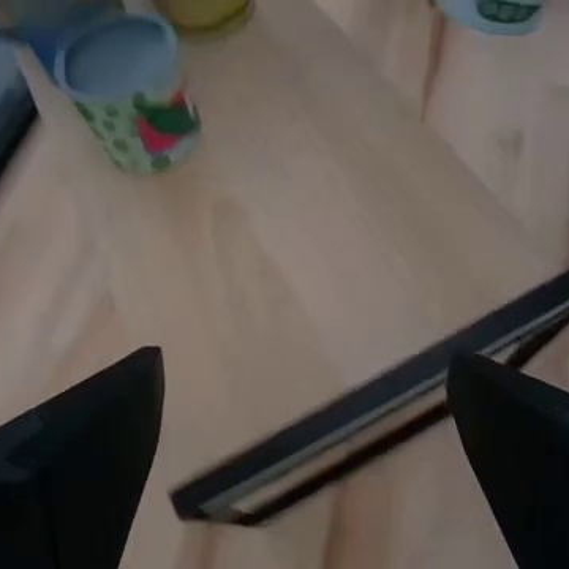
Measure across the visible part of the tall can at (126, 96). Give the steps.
True span ≈ 5.4 cm
Edge pixels: (78, 110), (182, 81)
Span in the image = √((182 − 78)² + (110 − 81)²) = 108 px
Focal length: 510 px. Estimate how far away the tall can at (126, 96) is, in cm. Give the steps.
Depth = focal length × true span ÷ span in the image = 510 × 5.4 ÷ 108 = 25.5 cm
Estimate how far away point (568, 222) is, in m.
0.41
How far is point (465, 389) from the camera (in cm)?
10.0
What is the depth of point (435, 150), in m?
0.28
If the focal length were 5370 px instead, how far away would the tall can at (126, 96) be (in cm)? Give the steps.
Depth = focal length × true span ÷ span in the image = 5370 × 5.4 ÷ 108 = 268.5 cm
